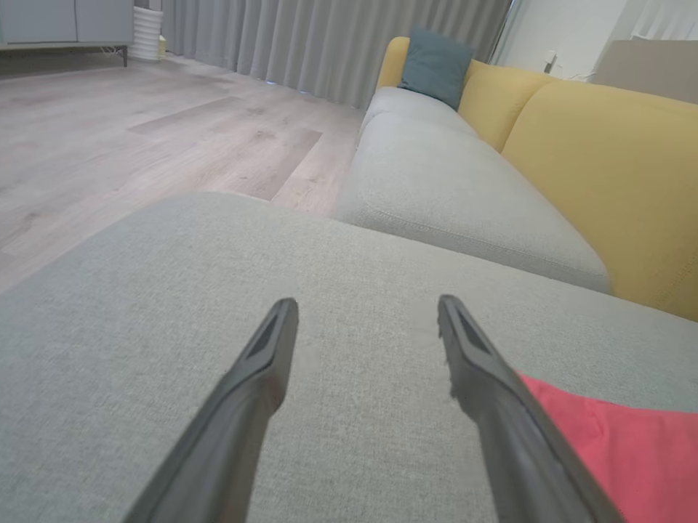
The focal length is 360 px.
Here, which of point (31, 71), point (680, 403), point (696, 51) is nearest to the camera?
point (680, 403)

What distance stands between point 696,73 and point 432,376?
1.428 meters

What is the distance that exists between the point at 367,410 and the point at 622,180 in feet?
2.878

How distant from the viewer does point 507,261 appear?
65.3 centimetres

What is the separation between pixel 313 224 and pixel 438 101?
233.1cm

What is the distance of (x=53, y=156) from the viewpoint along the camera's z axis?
48.45 inches

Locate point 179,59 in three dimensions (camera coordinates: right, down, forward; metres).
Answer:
(-1.535, -1.830, 3.312)

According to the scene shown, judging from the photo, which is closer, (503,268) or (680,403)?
(680,403)

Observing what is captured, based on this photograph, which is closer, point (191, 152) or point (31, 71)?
point (191, 152)

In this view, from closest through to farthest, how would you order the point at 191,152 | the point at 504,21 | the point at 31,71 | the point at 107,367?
the point at 107,367 → the point at 191,152 → the point at 31,71 → the point at 504,21

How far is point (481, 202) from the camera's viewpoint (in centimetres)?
72.9

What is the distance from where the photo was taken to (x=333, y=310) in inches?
12.17

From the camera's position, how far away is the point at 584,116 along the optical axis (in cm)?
101.7

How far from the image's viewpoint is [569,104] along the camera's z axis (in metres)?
1.121

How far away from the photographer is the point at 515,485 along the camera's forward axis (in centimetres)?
5.7

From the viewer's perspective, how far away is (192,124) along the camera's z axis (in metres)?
1.853

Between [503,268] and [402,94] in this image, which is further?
[402,94]

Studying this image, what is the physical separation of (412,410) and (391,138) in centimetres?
94.2

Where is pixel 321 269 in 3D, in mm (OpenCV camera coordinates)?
(-27, 9, 361)

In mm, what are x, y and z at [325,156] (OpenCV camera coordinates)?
(-125, -567, 1958)

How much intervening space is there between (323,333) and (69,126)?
174.4 cm

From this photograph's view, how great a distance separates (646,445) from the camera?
21.1 centimetres

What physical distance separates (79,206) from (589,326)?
123.5cm
